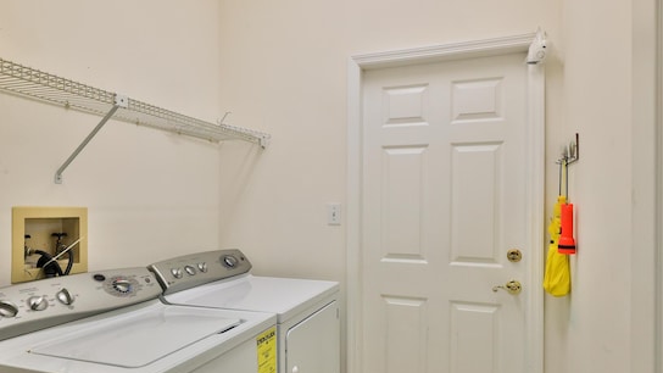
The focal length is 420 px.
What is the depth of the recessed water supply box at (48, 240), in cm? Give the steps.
Edges: (10, 246), (87, 245)
Physical span ≈ 26.7 cm
Span in the image = √((87 - 10)² + (246 - 245)²) = 77 px
Depth = focal length × physical span / span in the image = 420 × 26.7 / 77 = 145.6 cm
